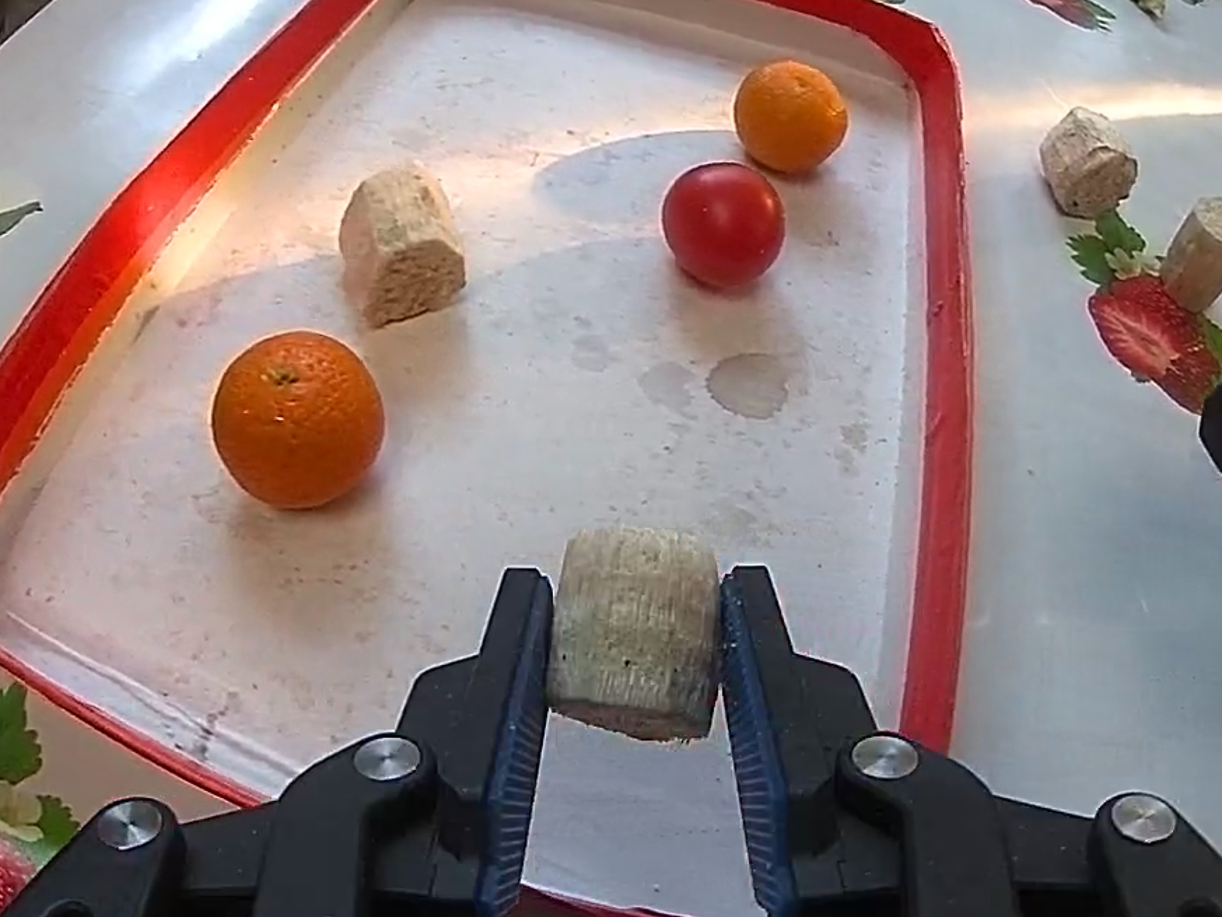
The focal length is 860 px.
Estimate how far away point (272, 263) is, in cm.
21.5
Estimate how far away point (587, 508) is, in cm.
18.6
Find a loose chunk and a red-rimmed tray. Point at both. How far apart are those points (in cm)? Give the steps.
Loose chunk: pixel (399, 248), depth ~ 19.0 cm
Red-rimmed tray: pixel (942, 350), depth ~ 20.6 cm
Offset in the image plane ~ 13.2 cm
Depth offset = 20.6 - 19.0 = 1.6 cm
Distance = sqrt(offset in the image plane**2 + depth offset**2) = sqrt(13.2**2 + 1.6**2) = 13.3 cm
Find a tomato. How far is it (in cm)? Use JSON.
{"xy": [721, 227], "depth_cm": 21.3}
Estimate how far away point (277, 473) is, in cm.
15.7
